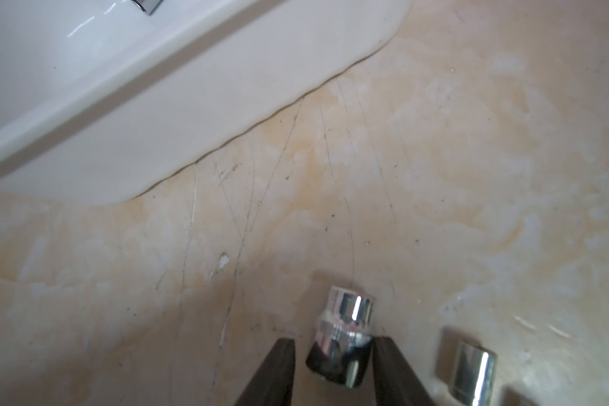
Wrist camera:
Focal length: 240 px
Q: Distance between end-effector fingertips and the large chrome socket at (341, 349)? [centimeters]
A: 0.6 centimeters away.
